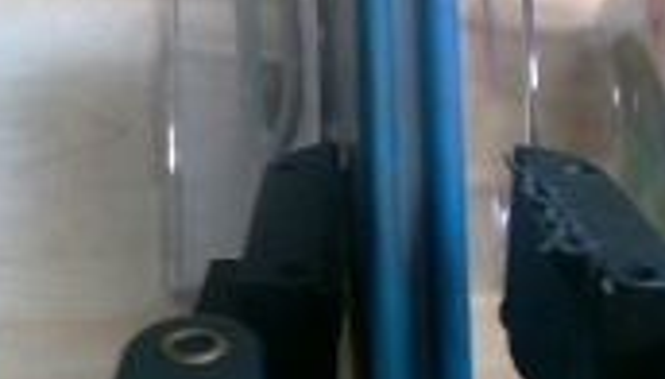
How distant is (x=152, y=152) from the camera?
33.1 cm

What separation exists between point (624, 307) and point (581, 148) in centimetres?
35.6

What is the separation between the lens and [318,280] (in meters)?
0.081

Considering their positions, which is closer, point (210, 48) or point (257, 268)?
point (257, 268)

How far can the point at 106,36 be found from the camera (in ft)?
1.088

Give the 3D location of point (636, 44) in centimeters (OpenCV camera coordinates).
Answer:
(12.5, -6.0, 34.5)

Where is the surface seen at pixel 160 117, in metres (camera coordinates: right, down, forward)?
(-0.068, -0.028, 0.335)

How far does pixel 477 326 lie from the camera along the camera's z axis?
37.9cm

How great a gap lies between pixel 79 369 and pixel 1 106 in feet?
0.331

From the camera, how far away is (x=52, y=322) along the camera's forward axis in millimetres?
305

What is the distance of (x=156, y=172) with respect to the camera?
0.330 meters

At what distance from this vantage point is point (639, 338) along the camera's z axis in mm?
79

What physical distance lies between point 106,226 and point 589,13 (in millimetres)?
270

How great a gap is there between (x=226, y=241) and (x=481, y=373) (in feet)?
0.440

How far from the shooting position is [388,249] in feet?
0.288

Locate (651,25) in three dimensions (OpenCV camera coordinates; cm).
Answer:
(12.5, -6.4, 32.7)

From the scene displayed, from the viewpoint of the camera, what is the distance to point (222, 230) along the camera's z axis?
0.330 metres

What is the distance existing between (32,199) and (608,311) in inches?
10.54
